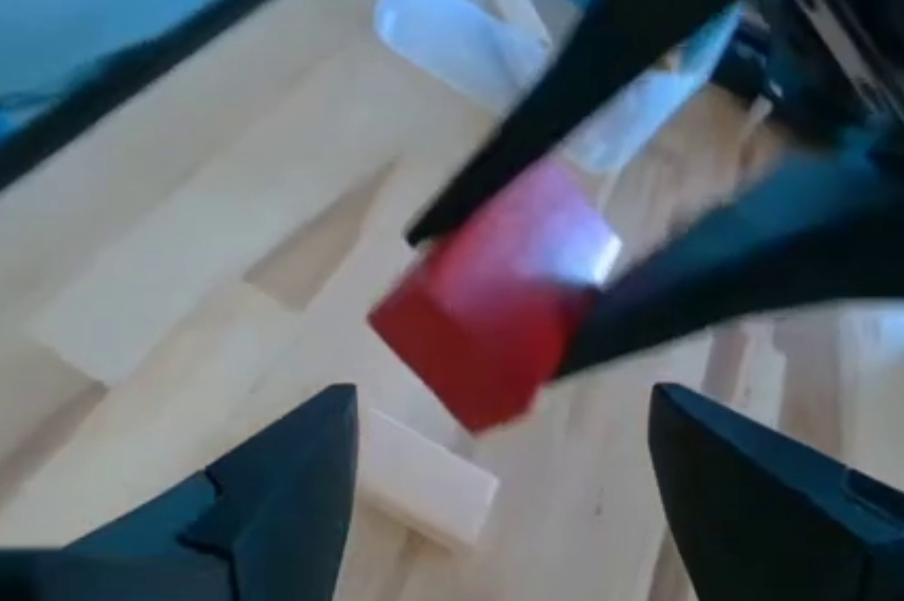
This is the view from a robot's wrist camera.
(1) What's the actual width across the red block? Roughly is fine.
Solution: 3 centimetres
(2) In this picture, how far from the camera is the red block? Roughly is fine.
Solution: 12 centimetres
